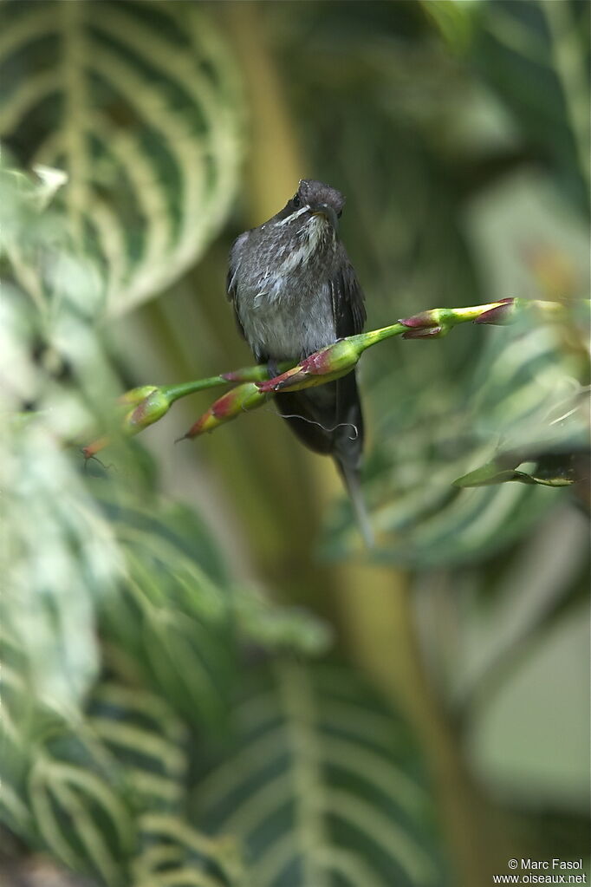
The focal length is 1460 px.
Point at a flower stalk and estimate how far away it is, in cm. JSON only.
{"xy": [306, 373], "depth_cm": 42.2}
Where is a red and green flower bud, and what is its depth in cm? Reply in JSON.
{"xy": [318, 368], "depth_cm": 41.8}
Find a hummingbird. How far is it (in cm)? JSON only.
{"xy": [304, 320], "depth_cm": 46.7}
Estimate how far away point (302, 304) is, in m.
0.465
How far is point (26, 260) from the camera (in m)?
0.480
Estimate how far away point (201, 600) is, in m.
0.692
